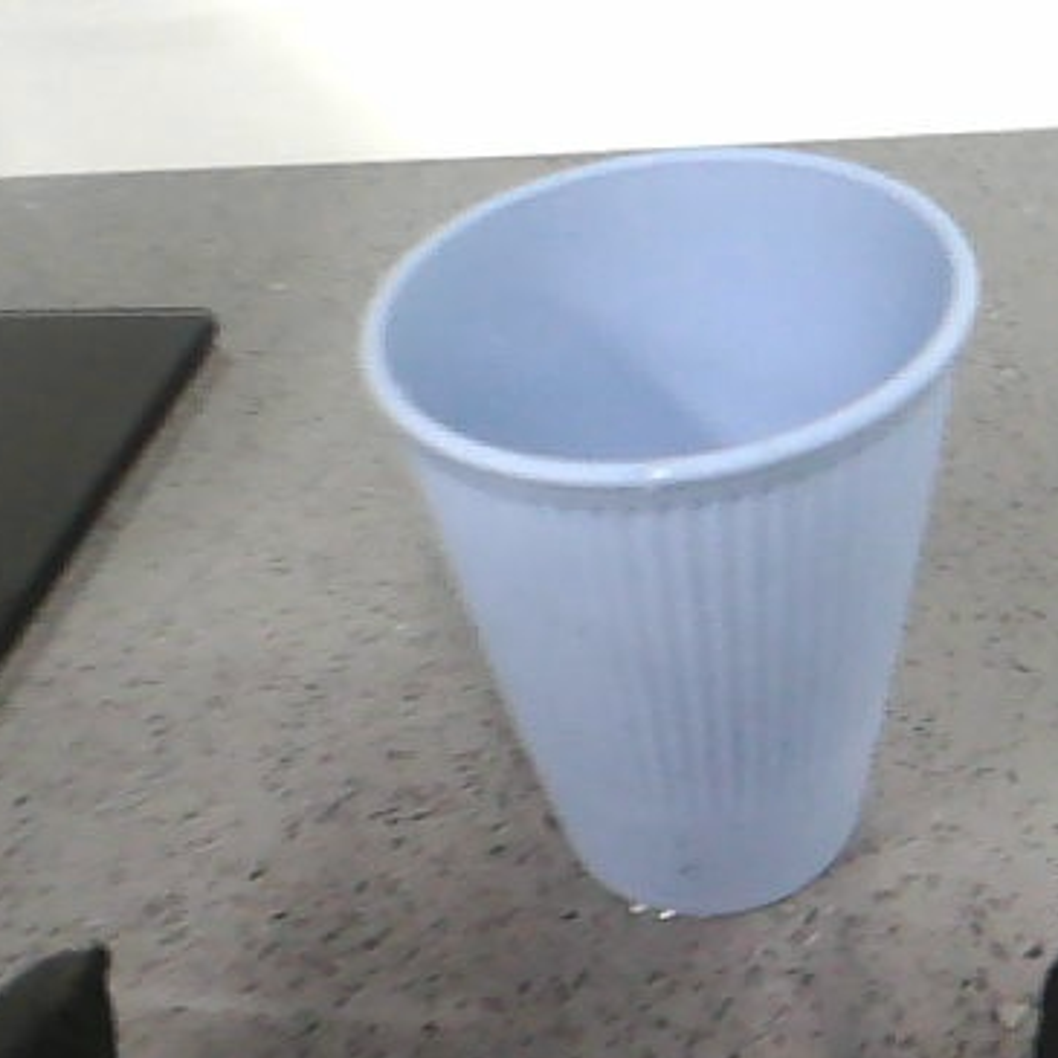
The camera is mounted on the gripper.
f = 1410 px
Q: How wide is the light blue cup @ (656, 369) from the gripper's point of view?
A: 7.3 cm
